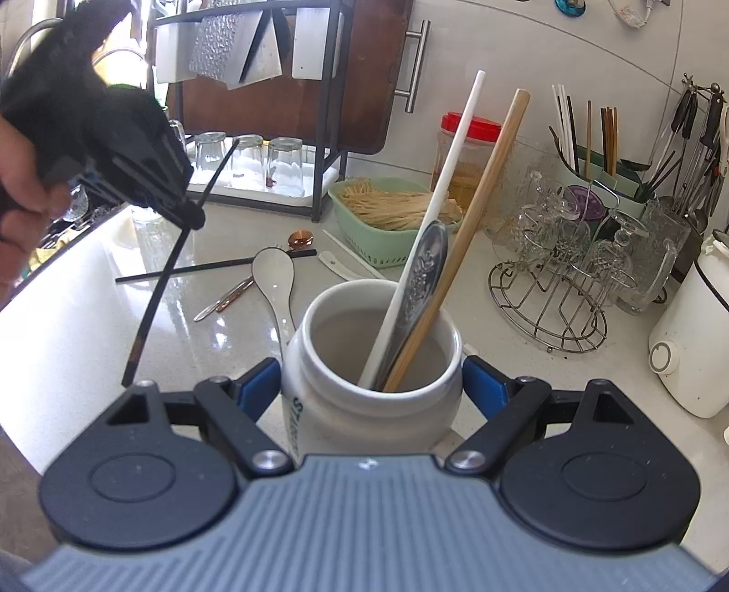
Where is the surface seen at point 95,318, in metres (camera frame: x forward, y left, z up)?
(0.257, 0.276, -0.038)

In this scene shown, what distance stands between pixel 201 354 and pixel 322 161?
0.27 metres

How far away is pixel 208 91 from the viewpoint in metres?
0.44

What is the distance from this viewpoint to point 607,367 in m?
0.30

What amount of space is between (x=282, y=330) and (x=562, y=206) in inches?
12.36

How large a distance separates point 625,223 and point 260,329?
41.2cm

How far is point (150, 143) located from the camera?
0.14 metres

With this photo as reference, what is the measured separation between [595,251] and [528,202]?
0.393 ft

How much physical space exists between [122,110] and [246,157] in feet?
1.23

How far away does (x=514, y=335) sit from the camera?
0.32 metres

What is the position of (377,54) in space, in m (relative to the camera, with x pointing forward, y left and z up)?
(0.406, -0.012, 0.322)

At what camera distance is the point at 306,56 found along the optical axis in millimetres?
333

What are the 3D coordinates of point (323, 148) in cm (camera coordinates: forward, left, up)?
(39.1, 5.6, 16.2)

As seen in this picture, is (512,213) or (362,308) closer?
(362,308)

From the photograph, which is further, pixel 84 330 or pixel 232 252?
pixel 232 252

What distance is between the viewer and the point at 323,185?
1.409ft

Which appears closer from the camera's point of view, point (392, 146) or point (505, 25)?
point (505, 25)

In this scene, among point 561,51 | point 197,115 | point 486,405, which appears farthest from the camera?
point 197,115

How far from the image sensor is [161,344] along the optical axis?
0.832ft

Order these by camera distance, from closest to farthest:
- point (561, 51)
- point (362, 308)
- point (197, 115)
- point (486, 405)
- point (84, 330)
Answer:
point (486, 405), point (362, 308), point (84, 330), point (561, 51), point (197, 115)

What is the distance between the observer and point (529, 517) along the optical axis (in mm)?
39

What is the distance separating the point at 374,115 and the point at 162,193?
340mm

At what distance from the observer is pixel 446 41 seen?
408 mm
